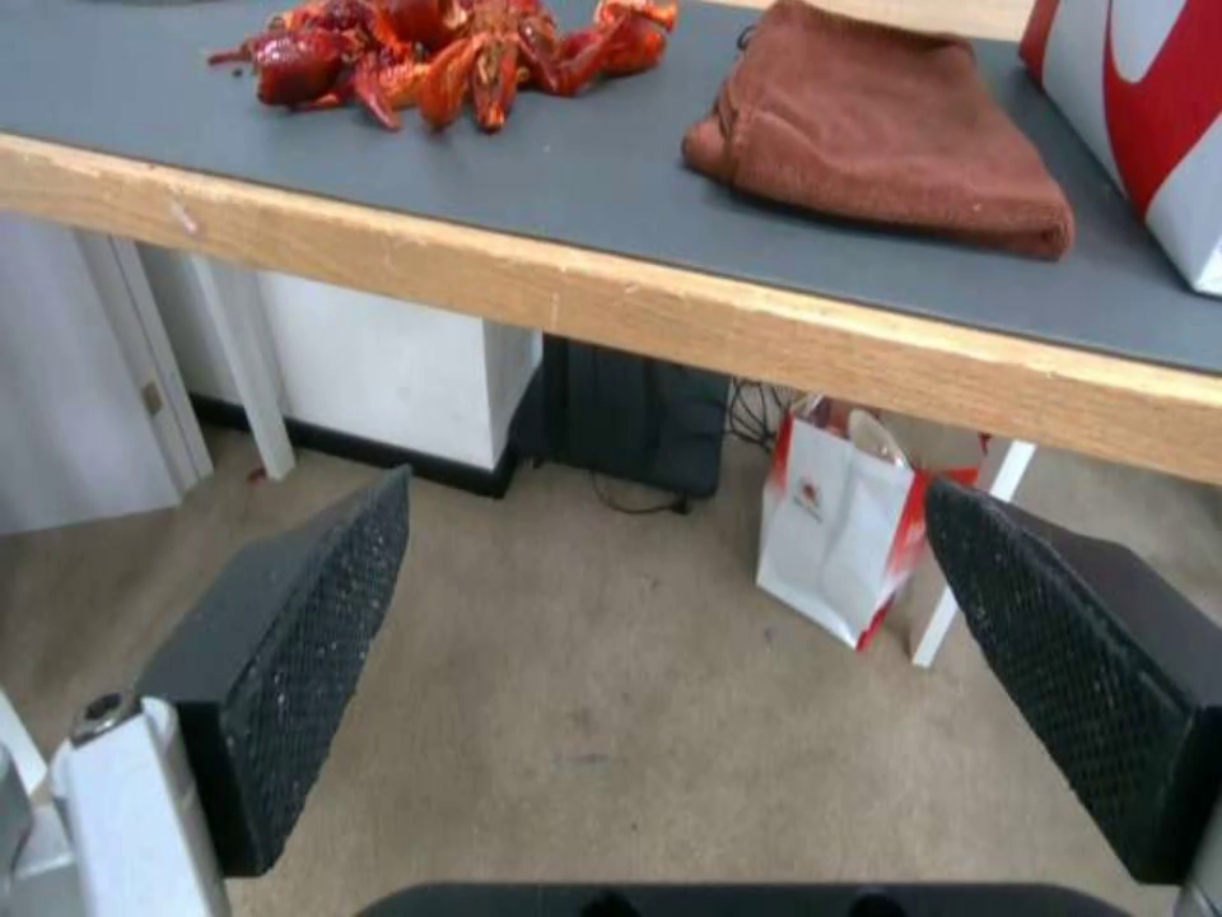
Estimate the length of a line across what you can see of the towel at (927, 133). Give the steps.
Actual span ~ 14.4 cm
Edge pixels: (722, 86), (1042, 160)
Span in the image = sqrt((1042 - 722)**2 + (160 - 86)**2) = 328 px
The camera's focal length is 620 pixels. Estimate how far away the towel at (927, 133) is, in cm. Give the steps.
Distance = focal length * actual span / span in the image = 620 * 14.4 / 328 = 27.2 cm
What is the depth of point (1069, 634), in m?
0.083
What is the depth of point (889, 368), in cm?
20.2
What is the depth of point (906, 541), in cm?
95.1
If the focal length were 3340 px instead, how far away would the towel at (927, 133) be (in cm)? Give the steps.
Distance = focal length * actual span / span in the image = 3340 * 14.4 / 328 = 146.6 cm
